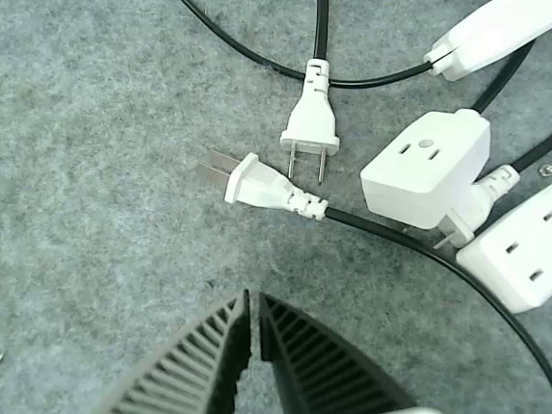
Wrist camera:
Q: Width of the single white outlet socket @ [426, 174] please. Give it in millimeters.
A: The single white outlet socket @ [426, 174] is approximately 27mm in width.
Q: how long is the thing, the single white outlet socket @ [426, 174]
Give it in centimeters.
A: Measured end to end, the single white outlet socket @ [426, 174] is approximately 4.0cm.
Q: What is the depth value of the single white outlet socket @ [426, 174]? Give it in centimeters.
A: In camera coordinates, the single white outlet socket @ [426, 174] has a depth of 12.2cm.
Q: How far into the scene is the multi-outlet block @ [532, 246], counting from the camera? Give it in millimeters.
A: In this image, the depth of the multi-outlet block @ [532, 246] is roughly 133mm.
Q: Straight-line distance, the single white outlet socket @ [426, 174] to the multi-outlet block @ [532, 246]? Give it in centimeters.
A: From the single white outlet socket @ [426, 174] to the multi-outlet block @ [532, 246] it is 4.2cm.
